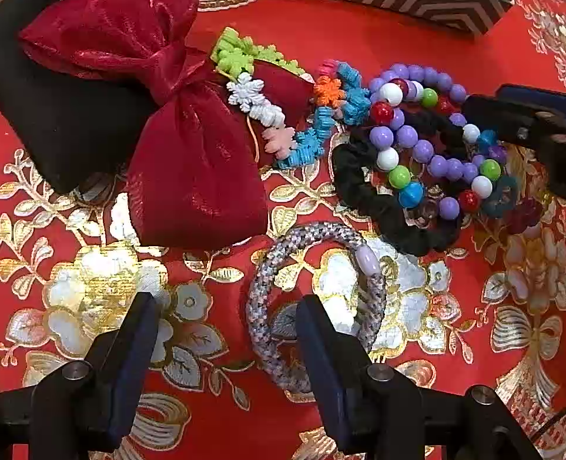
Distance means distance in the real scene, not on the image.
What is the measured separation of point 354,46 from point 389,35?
0.083 feet

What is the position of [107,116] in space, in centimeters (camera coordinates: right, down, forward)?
(-5.6, -3.7, 10.3)

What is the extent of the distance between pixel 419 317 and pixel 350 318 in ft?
0.107

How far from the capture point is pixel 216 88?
115 mm

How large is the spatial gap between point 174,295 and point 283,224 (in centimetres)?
4.8

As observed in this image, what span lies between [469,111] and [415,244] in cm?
6.9

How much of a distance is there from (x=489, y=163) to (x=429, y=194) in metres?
0.031

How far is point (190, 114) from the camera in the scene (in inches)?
4.31

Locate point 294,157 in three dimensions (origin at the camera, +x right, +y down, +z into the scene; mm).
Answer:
(5, -26, 130)

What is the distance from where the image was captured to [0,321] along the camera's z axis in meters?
0.108

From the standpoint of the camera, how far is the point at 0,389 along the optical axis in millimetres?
103

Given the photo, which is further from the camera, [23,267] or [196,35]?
[196,35]

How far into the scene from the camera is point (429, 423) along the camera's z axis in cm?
7.2

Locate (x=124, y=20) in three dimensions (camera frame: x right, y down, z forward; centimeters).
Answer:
(-5.1, -7.1, 9.8)

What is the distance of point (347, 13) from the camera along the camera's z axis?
0.525ft

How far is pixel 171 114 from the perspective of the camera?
0.347 feet

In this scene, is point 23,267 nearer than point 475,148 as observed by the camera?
Yes

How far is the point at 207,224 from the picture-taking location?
4.30 inches

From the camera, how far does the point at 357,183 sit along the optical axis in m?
0.139

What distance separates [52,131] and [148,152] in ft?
0.114

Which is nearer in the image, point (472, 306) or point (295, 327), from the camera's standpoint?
point (295, 327)
